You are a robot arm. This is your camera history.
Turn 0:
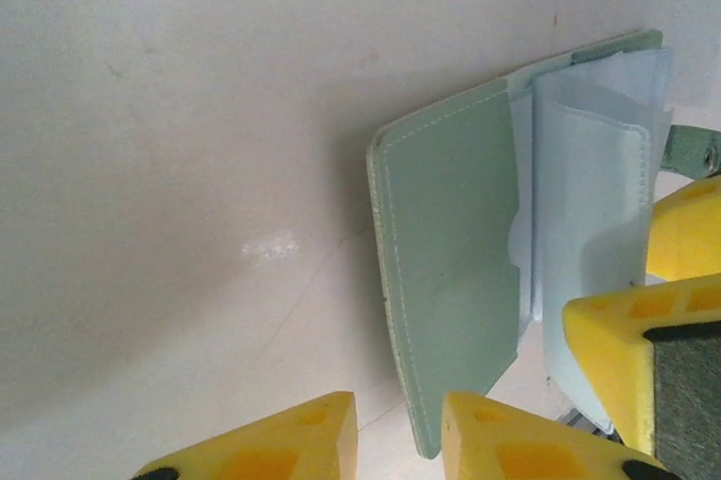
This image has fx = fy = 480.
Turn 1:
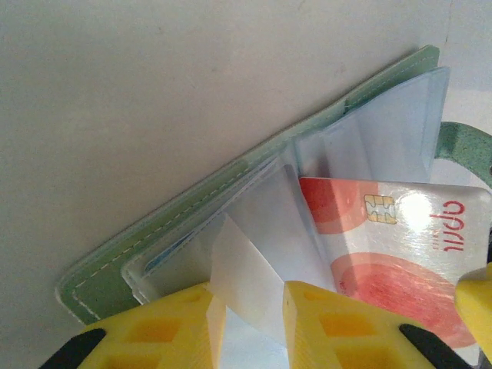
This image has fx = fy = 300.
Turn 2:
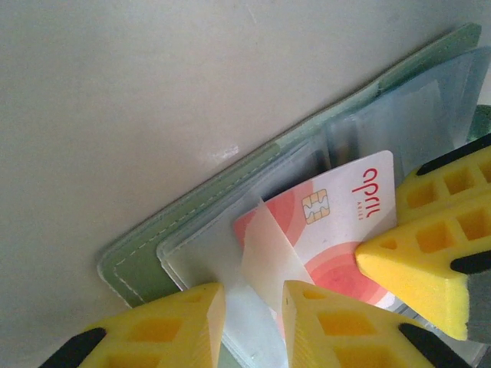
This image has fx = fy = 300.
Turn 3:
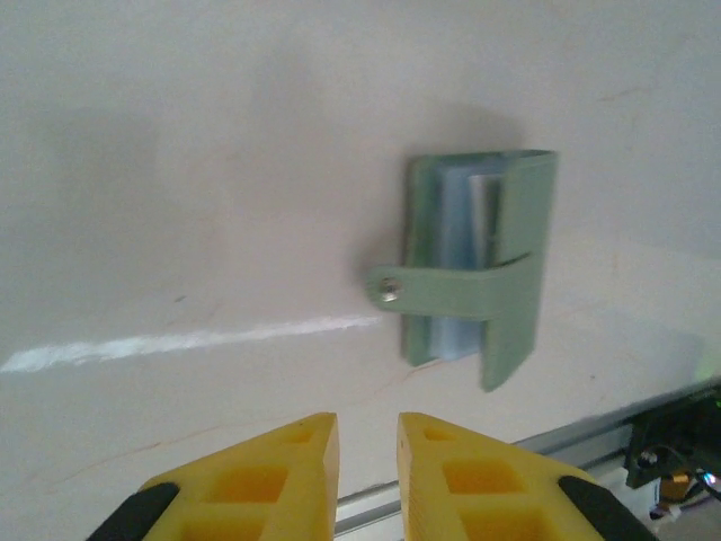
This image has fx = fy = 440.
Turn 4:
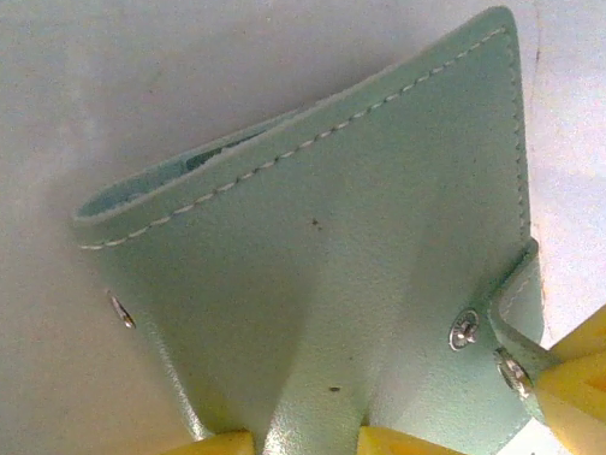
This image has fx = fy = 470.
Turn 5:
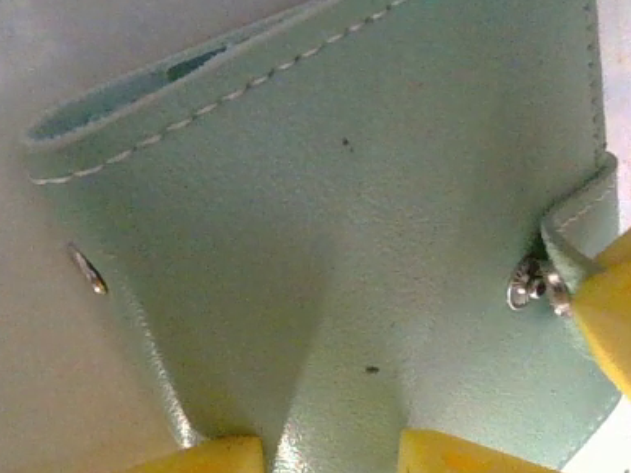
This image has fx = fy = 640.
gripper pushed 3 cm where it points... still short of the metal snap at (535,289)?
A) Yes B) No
B
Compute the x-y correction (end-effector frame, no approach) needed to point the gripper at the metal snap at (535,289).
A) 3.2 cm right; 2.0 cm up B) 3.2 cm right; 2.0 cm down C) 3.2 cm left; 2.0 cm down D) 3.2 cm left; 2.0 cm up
A
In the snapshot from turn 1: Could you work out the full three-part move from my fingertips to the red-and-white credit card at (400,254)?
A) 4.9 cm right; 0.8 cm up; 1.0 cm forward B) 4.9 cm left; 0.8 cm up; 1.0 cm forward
A
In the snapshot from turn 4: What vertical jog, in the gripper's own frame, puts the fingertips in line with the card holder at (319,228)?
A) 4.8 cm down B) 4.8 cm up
B
